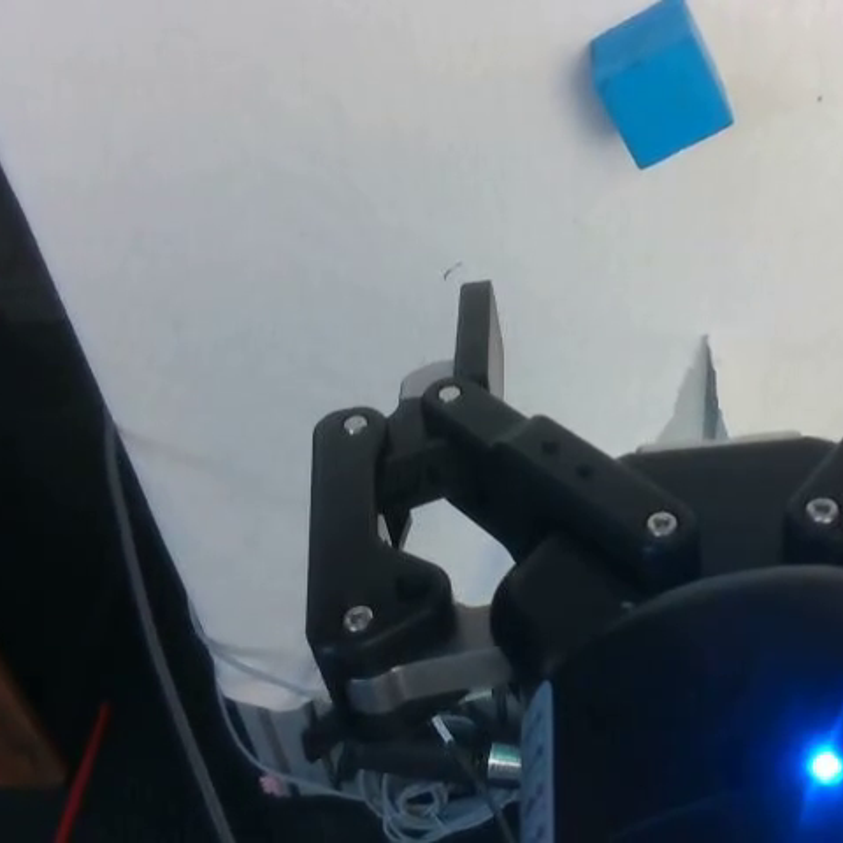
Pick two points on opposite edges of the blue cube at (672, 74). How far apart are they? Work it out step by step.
Real span: about 5.0 cm
Endpoints: (606, 108), (708, 57)
Span in pixels = sqrt((708 - 606)^2 + (108 - 57)^2) = 114 px
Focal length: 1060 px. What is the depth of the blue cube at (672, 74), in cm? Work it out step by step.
Distance from the camera = focal length * real span / span in pixels = 1060 * 5.0 / 114 = 46.5 cm
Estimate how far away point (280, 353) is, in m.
0.653
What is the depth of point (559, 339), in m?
0.641
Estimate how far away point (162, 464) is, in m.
0.718
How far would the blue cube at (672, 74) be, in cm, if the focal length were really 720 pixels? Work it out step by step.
Distance from the camera = focal length * real span / span in pixels = 720 * 5.0 / 114 = 31.6 cm
